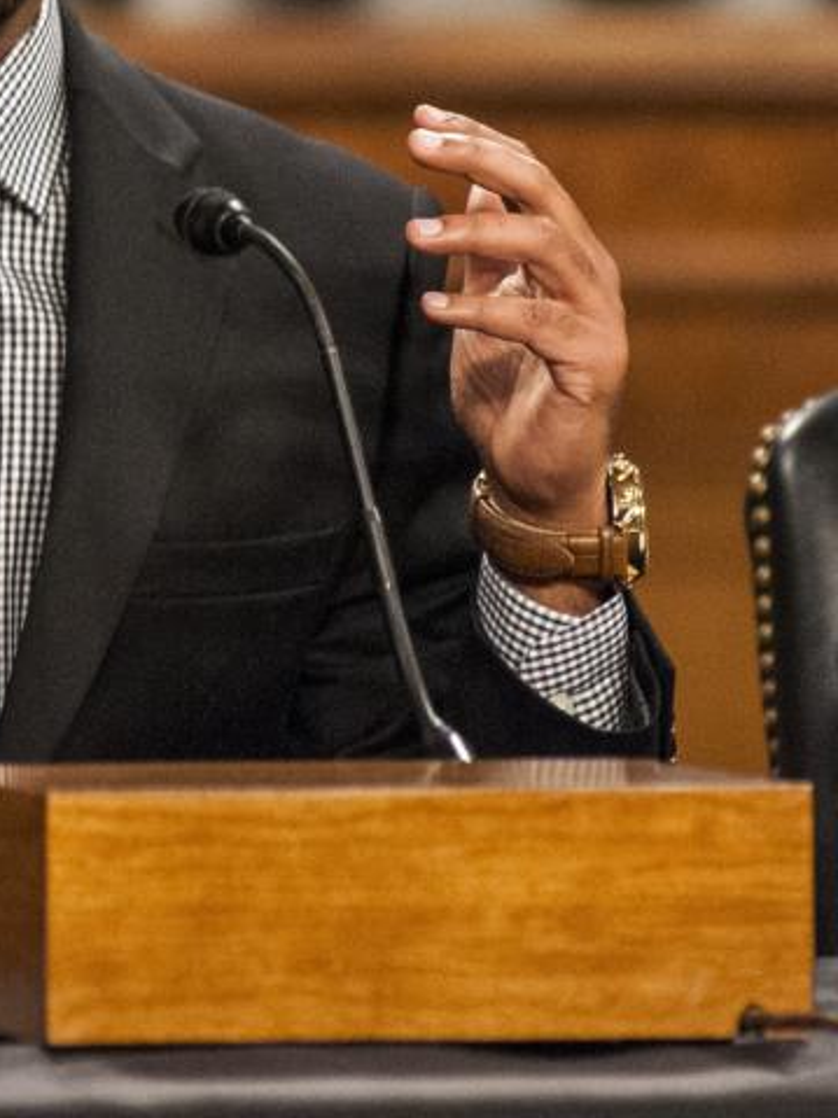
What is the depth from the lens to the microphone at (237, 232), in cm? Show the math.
Edge pixels: (200, 187), (473, 758)
Physical size parallel to the image plane ≈ 20.2 cm
Size in the image = sqrt((473 - 200)^2 + (758 - 187)^2) = 633 px
Focal length ≈ 16040 px
Distance from the camera = focal length * physical size / size in the image = 16040 * 20.2 / 633 = 511.9 cm
